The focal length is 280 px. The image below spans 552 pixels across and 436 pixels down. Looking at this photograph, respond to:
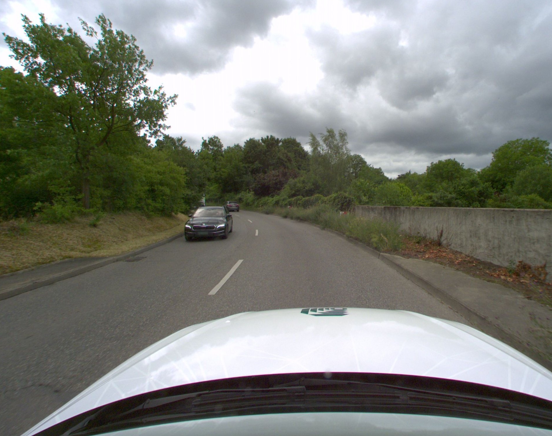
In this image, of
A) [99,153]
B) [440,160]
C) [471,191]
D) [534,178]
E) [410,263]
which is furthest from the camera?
[440,160]

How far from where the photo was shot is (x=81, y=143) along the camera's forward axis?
1215 centimetres

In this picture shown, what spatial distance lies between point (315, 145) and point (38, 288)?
34247 mm

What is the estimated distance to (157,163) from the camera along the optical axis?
2215 cm

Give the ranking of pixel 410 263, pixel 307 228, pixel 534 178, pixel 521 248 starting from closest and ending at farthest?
pixel 521 248, pixel 410 263, pixel 307 228, pixel 534 178

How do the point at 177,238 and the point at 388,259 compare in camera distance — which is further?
the point at 177,238

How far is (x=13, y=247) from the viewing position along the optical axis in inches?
340

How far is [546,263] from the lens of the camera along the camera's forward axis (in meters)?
3.89

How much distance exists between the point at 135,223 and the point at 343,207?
442 inches

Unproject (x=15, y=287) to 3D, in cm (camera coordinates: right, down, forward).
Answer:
(-473, 123, 619)

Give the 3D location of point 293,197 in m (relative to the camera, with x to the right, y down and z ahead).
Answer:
(2.29, -2.47, 34.32)

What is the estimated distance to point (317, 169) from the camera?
36.2 m

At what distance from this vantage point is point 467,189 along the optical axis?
3469 cm

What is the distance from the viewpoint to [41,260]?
8.55m

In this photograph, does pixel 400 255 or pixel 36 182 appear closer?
pixel 400 255

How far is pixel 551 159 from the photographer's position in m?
47.4

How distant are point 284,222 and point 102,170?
39.5 feet

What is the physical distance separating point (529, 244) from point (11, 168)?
67.5ft

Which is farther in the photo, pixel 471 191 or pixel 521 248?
pixel 471 191

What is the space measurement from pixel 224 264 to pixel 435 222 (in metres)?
5.89

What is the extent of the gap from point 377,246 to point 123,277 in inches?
246

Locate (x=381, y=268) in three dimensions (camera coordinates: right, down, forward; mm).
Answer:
(2443, 1151, 6282)

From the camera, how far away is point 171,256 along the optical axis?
9255mm
